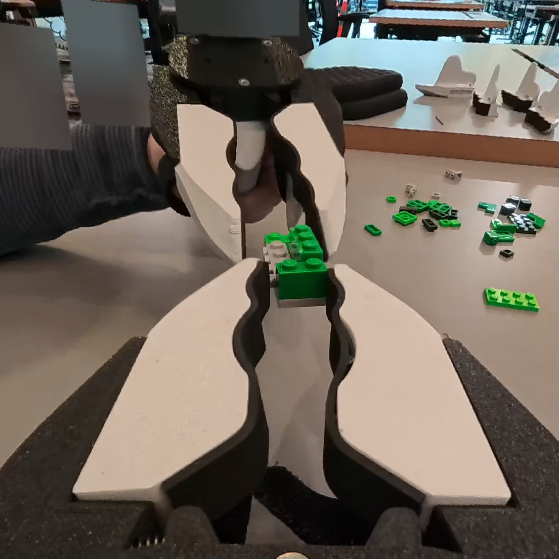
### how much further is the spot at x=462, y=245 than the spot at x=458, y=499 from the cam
approximately 274 mm

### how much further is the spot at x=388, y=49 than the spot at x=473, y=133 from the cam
approximately 725 mm

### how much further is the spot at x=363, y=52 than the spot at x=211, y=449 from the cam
approximately 1061 mm

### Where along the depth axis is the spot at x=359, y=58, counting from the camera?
approximately 1040 mm

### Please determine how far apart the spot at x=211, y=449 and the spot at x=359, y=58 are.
approximately 1153 mm

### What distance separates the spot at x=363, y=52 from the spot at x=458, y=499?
approximately 1268 mm

